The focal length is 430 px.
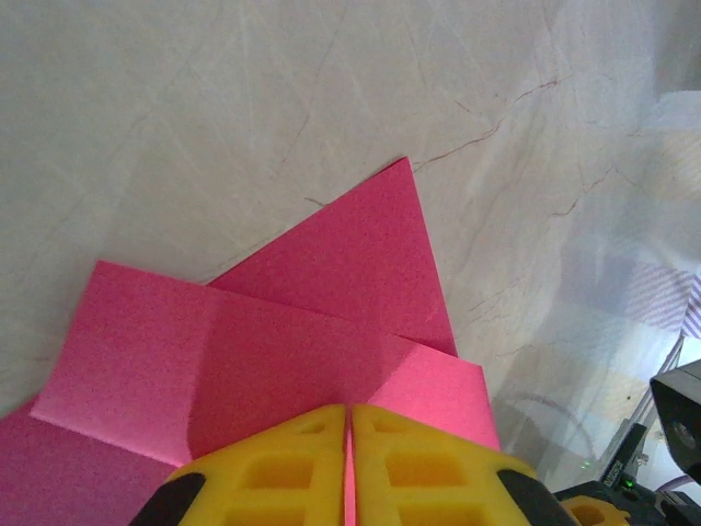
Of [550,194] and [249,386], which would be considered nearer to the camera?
[249,386]

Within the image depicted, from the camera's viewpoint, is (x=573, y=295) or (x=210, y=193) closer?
(x=210, y=193)

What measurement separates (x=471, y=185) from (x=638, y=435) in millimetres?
442

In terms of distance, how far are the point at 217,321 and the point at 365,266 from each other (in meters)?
0.03

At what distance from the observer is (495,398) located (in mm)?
156

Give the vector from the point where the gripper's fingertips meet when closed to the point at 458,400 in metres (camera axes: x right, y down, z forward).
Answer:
(0.029, 0.000, 0.018)

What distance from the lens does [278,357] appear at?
75 millimetres

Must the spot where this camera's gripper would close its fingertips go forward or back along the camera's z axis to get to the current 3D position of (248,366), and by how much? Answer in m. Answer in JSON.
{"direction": "back", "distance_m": 0.022}

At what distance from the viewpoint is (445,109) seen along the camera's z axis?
0.10 m

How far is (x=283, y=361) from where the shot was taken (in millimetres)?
75

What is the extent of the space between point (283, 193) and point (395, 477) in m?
0.05

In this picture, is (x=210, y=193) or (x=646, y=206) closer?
(x=210, y=193)

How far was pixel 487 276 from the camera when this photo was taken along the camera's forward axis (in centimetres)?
12.9

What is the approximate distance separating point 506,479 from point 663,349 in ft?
1.66

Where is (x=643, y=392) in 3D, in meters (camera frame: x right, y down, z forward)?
(0.298, 0.128, 0.423)

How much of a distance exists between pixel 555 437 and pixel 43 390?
9.50 inches

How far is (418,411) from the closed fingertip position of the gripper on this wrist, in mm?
19

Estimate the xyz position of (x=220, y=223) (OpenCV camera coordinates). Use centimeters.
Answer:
(-1.9, -0.6, 6.4)

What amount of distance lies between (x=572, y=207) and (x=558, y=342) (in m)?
0.06

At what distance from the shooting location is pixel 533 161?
13.4 centimetres

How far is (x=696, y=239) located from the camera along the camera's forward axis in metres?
0.45

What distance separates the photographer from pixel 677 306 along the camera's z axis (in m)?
0.46

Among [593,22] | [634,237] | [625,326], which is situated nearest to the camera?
[593,22]

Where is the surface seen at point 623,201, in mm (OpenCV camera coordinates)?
(143, -32, 218)

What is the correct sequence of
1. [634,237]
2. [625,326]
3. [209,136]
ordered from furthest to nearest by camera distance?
[625,326], [634,237], [209,136]

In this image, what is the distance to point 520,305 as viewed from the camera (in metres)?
0.15

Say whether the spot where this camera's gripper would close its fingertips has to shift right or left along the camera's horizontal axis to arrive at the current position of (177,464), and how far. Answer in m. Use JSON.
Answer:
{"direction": "left", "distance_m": 0.026}
